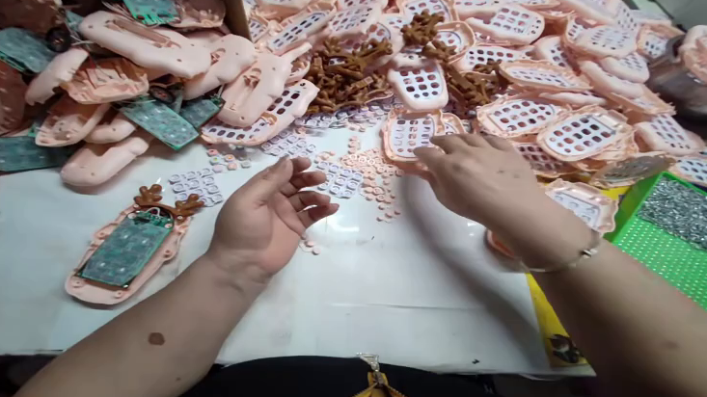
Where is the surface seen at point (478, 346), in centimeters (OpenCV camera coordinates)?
(11.1, 17.7, 30.3)

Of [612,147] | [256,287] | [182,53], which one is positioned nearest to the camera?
[256,287]

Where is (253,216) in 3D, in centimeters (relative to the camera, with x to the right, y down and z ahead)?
(-6.9, 1.6, 20.5)

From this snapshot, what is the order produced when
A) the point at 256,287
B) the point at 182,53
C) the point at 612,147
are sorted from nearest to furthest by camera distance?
the point at 256,287
the point at 182,53
the point at 612,147

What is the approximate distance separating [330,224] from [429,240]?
106mm

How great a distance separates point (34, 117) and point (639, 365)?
55.5cm

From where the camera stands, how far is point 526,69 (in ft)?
1.326

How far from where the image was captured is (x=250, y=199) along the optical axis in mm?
203

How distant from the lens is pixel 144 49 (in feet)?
0.844

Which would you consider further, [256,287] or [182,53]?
[182,53]

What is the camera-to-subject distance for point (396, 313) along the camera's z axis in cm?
29.6

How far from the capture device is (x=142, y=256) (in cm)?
25.6

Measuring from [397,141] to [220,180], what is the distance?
211 millimetres

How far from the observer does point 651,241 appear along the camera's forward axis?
0.368 metres

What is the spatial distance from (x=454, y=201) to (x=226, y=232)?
0.676 feet

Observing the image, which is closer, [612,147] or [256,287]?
[256,287]

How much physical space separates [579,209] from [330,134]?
0.278 m

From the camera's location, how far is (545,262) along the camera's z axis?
0.814 feet

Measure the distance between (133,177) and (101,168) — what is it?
32 millimetres

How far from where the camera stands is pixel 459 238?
0.345 meters

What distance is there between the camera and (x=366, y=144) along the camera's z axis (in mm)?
369

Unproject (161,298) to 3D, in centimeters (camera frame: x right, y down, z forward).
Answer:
(-13.4, 9.2, 20.7)
